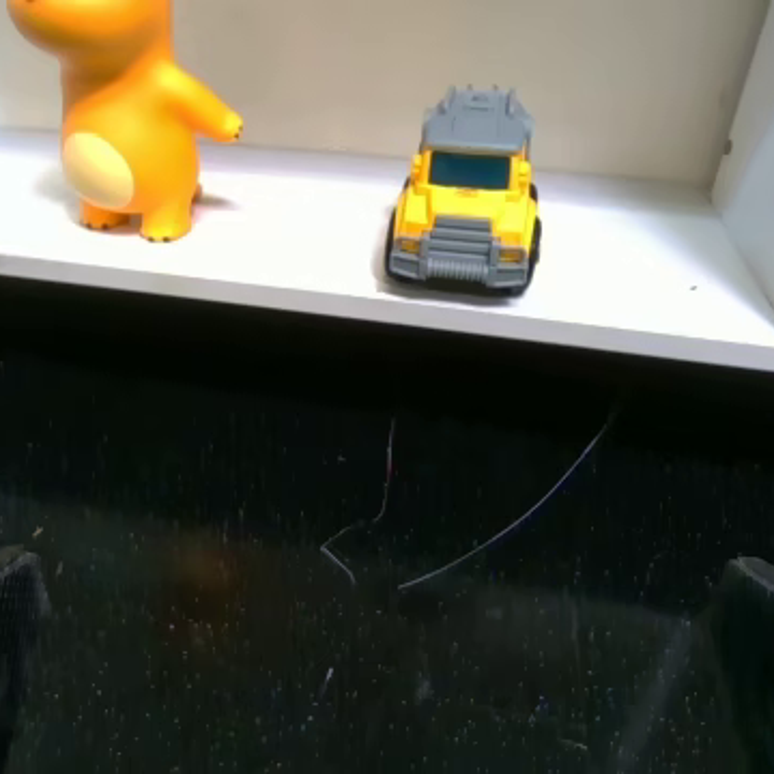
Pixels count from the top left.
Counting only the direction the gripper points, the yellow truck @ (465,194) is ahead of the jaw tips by 21 centimeters.
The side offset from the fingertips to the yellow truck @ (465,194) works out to 4 centimeters to the right.
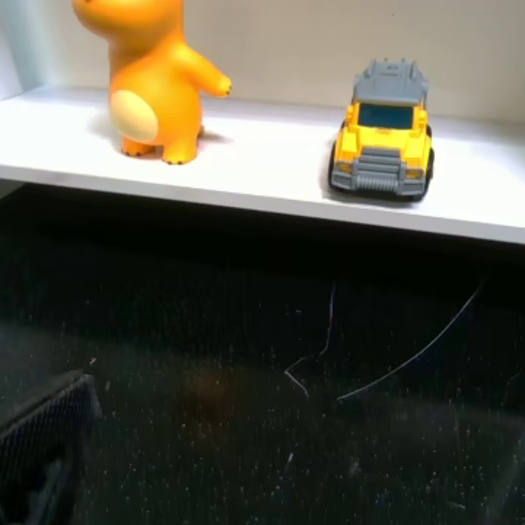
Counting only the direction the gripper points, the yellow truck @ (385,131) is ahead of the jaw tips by 21 centimeters.
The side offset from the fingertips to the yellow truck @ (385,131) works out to 4 centimeters to the right.
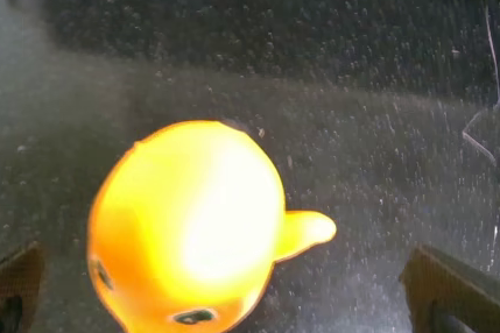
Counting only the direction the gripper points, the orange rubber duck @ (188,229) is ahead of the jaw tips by 1 centimeter.
